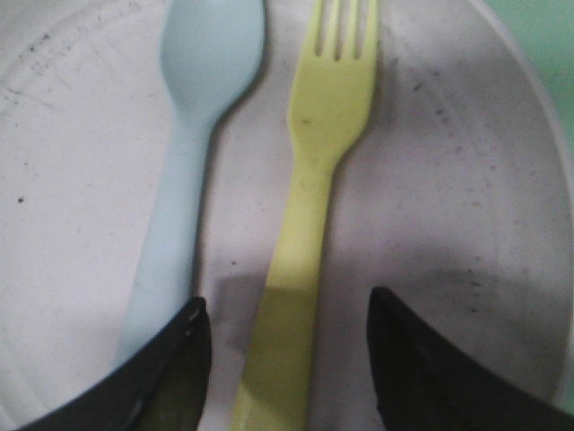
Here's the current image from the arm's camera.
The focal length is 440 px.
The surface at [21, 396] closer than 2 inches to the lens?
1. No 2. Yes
1. No
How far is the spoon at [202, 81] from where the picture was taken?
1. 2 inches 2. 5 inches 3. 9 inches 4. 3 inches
2. 5 inches
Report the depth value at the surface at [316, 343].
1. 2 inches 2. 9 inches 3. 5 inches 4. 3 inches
3. 5 inches
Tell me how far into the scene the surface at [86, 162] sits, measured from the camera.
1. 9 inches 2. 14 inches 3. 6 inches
3. 6 inches
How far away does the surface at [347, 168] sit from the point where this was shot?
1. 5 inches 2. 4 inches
1. 5 inches
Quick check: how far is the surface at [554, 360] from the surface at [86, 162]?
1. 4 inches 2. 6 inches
2. 6 inches
